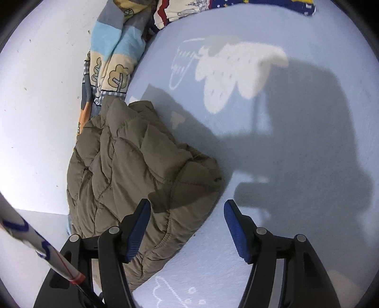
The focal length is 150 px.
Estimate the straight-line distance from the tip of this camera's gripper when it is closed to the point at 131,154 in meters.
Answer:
0.073

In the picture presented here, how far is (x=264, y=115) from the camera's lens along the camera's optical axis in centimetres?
10.9

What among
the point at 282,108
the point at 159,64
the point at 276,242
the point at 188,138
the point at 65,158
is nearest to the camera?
the point at 276,242

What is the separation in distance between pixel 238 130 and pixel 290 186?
6.8 centimetres

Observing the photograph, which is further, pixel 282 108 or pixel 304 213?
pixel 282 108

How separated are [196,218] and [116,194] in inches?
3.59

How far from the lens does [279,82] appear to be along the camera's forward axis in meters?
0.098

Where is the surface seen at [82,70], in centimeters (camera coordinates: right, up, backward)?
(-64.0, 56.4, -57.7)

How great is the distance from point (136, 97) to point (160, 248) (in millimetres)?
369

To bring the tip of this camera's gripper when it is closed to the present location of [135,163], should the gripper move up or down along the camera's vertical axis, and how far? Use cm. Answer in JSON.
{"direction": "up", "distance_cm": 3.6}

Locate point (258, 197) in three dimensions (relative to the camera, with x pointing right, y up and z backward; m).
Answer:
(0.057, -0.028, -0.106)

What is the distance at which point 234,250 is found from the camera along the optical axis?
117mm

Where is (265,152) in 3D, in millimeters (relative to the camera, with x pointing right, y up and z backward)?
(63, 9, -107)

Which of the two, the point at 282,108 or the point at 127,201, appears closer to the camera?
the point at 282,108

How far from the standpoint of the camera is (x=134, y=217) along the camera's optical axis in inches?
3.41

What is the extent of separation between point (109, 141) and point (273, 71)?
21.0 cm

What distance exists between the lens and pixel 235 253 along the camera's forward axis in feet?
0.379

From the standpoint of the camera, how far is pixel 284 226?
8.5 centimetres

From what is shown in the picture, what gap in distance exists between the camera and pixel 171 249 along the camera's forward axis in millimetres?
127

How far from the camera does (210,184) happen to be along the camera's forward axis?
122 millimetres

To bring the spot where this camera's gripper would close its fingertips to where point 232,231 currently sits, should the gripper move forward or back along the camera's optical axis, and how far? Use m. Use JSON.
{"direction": "back", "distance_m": 0.040}

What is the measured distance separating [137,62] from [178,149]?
47.5 cm

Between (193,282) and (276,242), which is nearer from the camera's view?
(276,242)

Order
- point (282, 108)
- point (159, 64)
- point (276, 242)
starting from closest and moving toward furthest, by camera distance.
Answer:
point (276, 242), point (282, 108), point (159, 64)

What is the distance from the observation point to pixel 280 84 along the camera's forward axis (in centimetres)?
9.8

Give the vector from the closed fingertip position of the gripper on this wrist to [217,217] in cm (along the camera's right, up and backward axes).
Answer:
(2.9, -1.8, -0.6)

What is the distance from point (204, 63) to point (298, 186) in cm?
18.9
